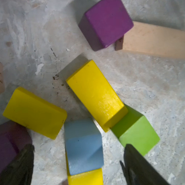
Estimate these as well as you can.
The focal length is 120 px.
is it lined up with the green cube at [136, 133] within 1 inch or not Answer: nope
